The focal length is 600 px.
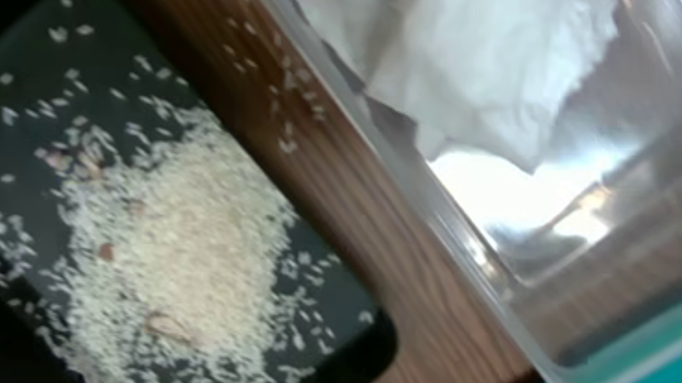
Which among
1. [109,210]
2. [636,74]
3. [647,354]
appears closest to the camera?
[647,354]

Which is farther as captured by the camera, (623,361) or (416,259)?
(416,259)

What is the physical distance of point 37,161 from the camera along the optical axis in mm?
337

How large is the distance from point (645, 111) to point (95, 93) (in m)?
0.30

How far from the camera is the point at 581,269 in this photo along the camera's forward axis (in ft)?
1.11

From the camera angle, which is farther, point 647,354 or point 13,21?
point 13,21

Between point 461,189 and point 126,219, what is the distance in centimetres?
18.6

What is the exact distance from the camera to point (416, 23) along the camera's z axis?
25.9 cm

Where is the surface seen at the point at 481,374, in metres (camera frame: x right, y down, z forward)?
(0.085, 0.111, 0.358)

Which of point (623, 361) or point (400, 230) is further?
point (400, 230)

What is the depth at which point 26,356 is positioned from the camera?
1.163 ft

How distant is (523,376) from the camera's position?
0.36 meters

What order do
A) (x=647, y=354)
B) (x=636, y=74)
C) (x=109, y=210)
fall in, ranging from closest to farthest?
(x=647, y=354) → (x=636, y=74) → (x=109, y=210)

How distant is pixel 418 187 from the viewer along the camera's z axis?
13.11 inches

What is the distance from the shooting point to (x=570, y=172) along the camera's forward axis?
327mm

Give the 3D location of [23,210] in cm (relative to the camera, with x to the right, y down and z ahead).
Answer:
(-17.4, 1.0, 34.3)

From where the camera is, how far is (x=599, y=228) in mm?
333

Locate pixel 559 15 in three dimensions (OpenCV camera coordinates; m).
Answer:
(0.097, -0.078, 0.259)

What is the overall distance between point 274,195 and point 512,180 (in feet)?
0.43

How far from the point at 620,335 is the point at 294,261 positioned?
19.7cm

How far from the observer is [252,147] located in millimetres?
334

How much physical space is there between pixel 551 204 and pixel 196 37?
21.4 centimetres

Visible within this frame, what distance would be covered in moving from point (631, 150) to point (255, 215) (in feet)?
0.69
